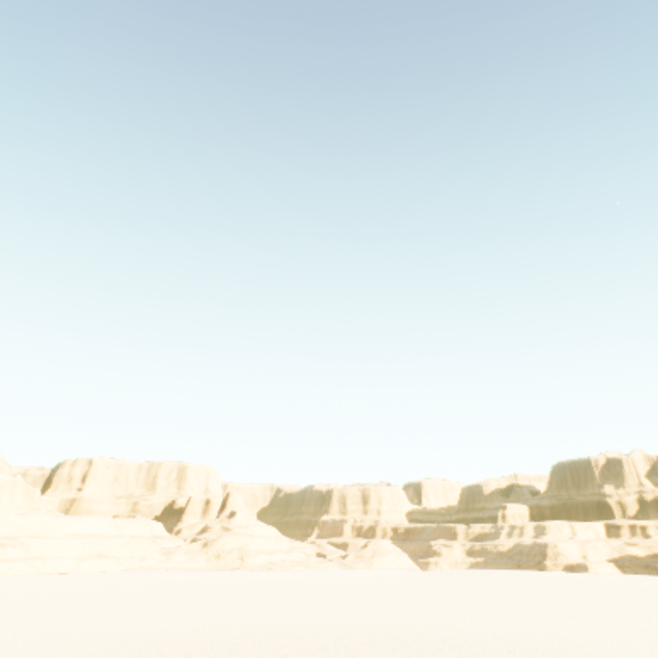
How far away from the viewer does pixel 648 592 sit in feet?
197

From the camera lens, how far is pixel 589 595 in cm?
5512

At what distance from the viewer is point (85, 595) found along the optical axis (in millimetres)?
50768

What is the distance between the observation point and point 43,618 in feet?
117

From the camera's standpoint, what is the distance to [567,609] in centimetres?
4297

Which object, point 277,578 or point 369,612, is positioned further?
point 277,578

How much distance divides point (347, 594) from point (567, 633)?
27.5 metres

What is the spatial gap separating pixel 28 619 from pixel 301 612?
1720 cm

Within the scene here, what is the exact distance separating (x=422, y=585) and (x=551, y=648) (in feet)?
143

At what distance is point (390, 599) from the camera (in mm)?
49941

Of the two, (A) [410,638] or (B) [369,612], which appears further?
(B) [369,612]

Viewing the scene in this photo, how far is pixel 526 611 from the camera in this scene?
41.6 meters

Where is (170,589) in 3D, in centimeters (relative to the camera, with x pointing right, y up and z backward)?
(-1633, -2678, -5909)

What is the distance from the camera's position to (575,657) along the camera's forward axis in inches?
966

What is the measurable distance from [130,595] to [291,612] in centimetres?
1961

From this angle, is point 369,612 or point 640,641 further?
point 369,612

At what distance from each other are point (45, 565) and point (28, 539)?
4817mm

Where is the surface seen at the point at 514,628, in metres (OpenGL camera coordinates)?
(10.81, -17.25, -32.99)

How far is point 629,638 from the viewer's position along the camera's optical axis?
29.6m

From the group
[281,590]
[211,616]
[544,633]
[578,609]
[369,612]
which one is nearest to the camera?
[544,633]

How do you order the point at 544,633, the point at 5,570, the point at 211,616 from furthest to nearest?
the point at 5,570, the point at 211,616, the point at 544,633

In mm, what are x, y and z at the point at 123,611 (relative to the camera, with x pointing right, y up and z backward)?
(-14226, -19438, -39680)

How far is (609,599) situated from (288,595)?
29455 mm
